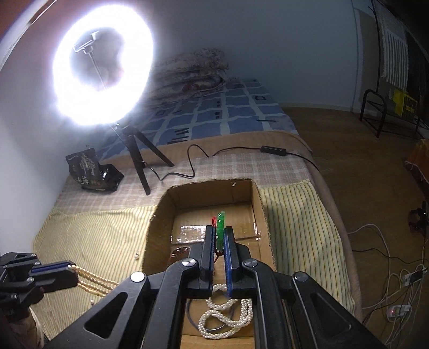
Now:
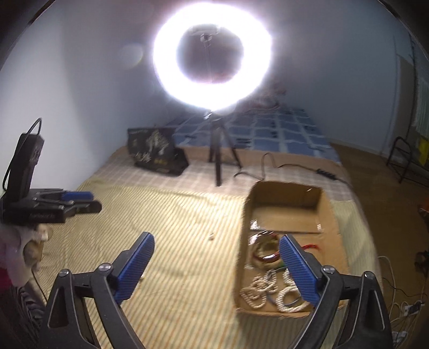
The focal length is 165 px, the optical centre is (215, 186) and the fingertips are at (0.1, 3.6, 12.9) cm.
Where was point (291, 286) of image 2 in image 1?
[213, 309]
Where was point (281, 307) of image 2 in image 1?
[204, 333]
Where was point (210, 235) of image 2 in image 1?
[135, 255]
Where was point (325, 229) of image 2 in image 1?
[261, 231]
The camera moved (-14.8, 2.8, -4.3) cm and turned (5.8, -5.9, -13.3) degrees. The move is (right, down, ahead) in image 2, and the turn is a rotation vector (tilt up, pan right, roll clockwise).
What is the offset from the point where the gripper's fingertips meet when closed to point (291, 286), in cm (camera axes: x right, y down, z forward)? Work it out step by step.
Same point in image 1: (213, 309)
Lens distortion: too large to triangulate
Estimated depth ≈ 21.2 cm
Right of the camera ≈ 12.3 cm
Down from the camera ≈ 16.1 cm
From the fingertips = (right, down, depth) − fingertips = (12.3, 16.1, 21.2) − (0.1, 3.6, 12.9) = (12.2, 12.5, 8.3) cm
Between the fingers? no
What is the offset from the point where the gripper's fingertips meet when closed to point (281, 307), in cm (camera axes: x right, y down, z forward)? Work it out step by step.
Same point in image 1: (204, 333)
Lens distortion: too large to triangulate
Estimated depth ≈ 18.7 cm
Right of the camera ≈ 10.1 cm
Down from the camera ≈ 18.3 cm
From the fingertips = (right, down, depth) − fingertips = (10.1, 18.3, 18.7) − (0.1, 3.6, 12.9) = (10.0, 14.7, 5.8) cm
Between the fingers? no
